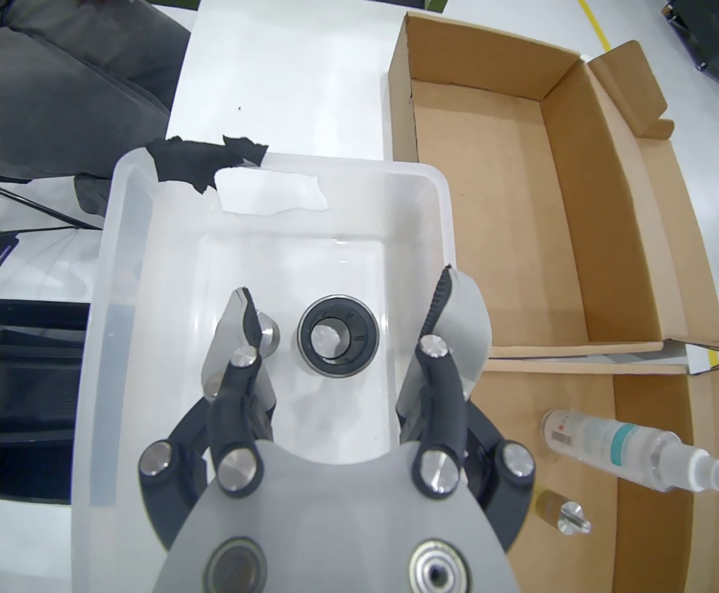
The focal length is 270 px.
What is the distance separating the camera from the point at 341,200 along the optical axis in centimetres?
19.7

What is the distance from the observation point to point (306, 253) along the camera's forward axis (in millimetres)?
248

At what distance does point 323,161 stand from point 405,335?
0.141 m

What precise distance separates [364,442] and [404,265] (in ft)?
0.494

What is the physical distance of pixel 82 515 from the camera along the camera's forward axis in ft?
0.352

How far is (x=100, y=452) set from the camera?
0.395 ft

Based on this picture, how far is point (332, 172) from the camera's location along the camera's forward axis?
16.6 centimetres

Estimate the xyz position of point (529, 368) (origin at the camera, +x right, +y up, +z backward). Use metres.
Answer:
(0.123, -0.057, -0.180)

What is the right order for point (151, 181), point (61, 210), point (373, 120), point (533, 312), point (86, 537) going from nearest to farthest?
1. point (86, 537)
2. point (151, 181)
3. point (533, 312)
4. point (373, 120)
5. point (61, 210)

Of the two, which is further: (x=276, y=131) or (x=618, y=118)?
(x=618, y=118)

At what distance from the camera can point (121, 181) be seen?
0.143 m

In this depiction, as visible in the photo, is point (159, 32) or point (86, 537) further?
point (159, 32)

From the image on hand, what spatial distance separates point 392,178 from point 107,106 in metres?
0.454

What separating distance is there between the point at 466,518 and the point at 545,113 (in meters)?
0.436

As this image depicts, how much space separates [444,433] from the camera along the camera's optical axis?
6.5 centimetres

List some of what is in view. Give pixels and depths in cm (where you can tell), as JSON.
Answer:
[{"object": "white table", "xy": [292, 72], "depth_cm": 29.0}, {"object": "clear bin", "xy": [96, 315]}, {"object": "ragged white label", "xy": [271, 194], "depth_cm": 18.6}, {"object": "short metal fitting", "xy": [563, 514], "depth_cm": 18.1}, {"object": "black bearing", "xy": [337, 336]}, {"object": "open cardboard box", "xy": [494, 235], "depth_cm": 27.4}]

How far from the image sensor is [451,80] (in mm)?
303

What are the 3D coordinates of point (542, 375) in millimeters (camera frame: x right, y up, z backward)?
(183, -86, -248)
